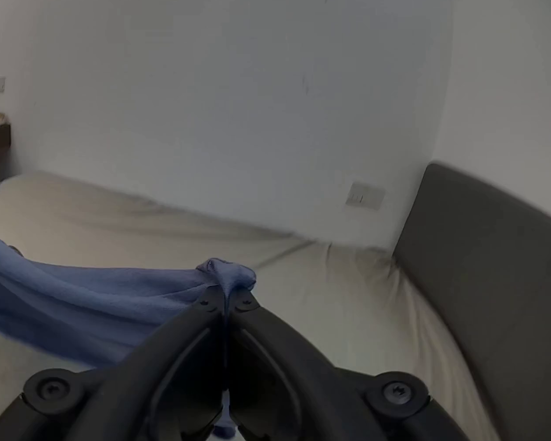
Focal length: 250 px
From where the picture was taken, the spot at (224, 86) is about 862 mm away.
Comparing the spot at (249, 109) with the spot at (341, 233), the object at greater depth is the spot at (341, 233).
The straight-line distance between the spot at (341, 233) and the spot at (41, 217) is 1286 mm.
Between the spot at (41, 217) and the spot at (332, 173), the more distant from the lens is the spot at (332, 173).
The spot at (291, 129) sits 955 mm from the camera.
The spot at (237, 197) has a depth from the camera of 1065 mm.
